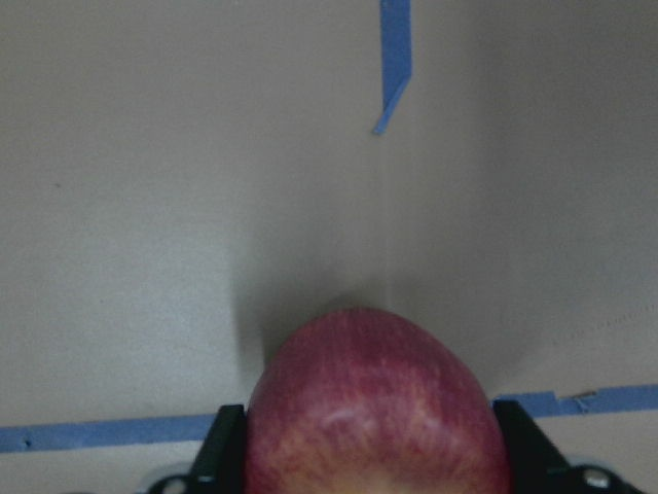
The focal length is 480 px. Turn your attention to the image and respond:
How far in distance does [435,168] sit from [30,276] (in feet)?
0.471

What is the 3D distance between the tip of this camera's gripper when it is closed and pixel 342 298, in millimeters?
41

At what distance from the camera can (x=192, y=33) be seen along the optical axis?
15.5 cm

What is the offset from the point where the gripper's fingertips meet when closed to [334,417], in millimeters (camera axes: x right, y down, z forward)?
(-11, -13, -33)

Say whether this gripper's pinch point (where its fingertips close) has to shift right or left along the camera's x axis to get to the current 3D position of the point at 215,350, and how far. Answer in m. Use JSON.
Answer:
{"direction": "left", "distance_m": 0.053}

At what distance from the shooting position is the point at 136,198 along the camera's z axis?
0.161 metres

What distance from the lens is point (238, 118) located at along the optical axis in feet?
0.522

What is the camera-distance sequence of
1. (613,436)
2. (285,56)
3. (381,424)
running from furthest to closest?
1. (613,436)
2. (285,56)
3. (381,424)

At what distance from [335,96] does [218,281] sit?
0.074 m

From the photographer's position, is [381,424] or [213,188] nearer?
[381,424]

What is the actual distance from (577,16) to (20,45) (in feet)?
0.601

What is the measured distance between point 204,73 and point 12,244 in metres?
0.087

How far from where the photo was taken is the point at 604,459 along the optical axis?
0.584 feet

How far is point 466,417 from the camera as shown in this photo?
132 millimetres

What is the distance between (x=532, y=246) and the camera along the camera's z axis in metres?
0.167

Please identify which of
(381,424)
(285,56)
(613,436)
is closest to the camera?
(381,424)

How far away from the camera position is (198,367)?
0.169 meters

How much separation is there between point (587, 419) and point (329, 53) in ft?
0.525

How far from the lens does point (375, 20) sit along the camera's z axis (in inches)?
6.15

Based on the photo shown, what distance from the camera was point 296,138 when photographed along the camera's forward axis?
16.0cm

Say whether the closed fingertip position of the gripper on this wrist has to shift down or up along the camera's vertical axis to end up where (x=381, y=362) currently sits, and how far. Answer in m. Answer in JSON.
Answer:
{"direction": "up", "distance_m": 0.025}

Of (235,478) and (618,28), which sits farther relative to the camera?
(618,28)

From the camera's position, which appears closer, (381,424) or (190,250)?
(381,424)

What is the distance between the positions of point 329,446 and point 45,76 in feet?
0.478

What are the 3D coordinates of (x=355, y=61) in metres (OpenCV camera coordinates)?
(0.008, -0.061, 0.158)

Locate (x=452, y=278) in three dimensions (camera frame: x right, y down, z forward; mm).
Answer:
(43, 11, 168)

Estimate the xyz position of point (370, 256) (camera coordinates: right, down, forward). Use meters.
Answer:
(0.014, 0.003, 0.166)
